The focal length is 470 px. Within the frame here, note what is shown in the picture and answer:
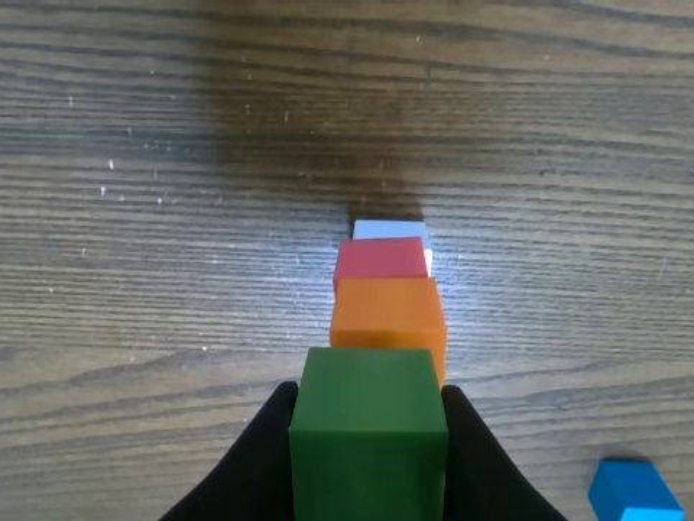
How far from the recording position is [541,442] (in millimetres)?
214

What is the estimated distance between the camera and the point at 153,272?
0.188 metres

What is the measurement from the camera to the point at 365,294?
118 mm

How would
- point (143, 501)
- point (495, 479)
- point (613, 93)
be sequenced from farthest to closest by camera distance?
point (143, 501) → point (613, 93) → point (495, 479)

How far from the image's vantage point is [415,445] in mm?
76

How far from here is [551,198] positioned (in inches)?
6.55

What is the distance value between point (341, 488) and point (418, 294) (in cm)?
5.2

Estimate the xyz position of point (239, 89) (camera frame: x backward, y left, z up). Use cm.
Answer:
(-15.8, 3.5, 5.7)

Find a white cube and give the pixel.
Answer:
(391, 230)

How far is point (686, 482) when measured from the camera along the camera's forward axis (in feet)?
0.719

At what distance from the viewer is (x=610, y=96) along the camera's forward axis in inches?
5.96

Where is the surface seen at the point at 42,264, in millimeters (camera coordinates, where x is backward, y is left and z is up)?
(-189, 119, -2)

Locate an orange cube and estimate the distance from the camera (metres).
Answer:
(391, 313), 0.110 metres

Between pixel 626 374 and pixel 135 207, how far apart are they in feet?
0.690

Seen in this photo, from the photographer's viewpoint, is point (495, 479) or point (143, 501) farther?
point (143, 501)

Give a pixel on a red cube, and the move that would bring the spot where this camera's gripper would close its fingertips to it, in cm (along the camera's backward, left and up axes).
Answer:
(380, 259), offset (-3.8, -0.5, 3.0)

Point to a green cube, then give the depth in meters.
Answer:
[367,426], 0.077 meters

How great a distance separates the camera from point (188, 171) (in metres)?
0.171

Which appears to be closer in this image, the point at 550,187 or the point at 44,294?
the point at 550,187

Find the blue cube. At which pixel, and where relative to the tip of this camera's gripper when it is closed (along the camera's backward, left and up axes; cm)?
(635, 489), offset (-10.4, -12.4, -7.2)

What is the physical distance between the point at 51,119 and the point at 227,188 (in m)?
0.063

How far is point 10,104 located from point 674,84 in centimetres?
22.2
